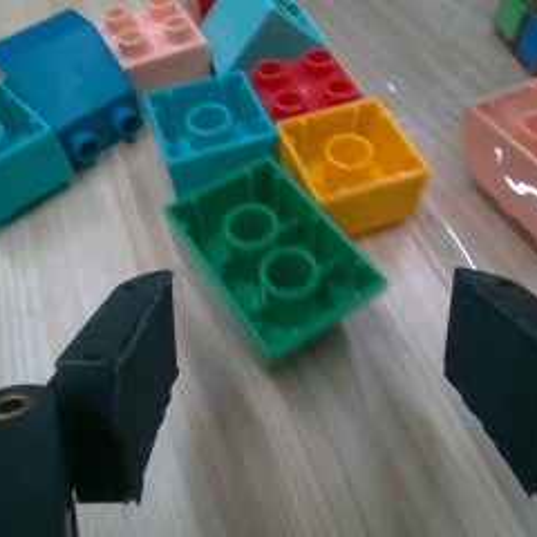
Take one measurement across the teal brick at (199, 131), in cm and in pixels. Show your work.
True span ≈ 3.1 cm
Endpoints: (159, 146), (262, 109)
Apparent span = √((262 - 159)² + (146 - 109)²) = 109 px
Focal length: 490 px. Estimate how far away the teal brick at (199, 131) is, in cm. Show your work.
Depth = focal length · true span / apparent span = 490 · 3.1 / 109 = 13.9 cm
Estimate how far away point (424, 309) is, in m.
0.129
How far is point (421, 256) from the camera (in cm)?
13.9
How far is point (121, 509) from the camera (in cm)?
10.5
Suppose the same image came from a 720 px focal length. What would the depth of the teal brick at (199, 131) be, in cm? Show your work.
Depth = focal length · true span / apparent span = 720 · 3.1 / 109 = 20.5 cm
